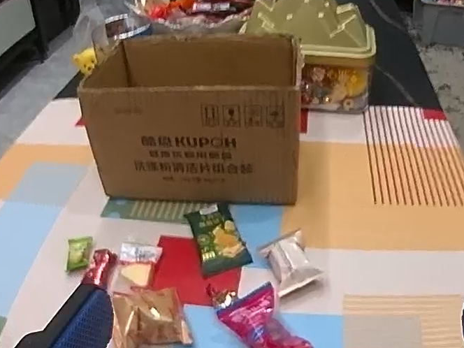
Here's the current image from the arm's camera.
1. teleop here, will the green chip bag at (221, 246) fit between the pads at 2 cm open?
No.
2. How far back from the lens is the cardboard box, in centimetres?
42.1 cm.
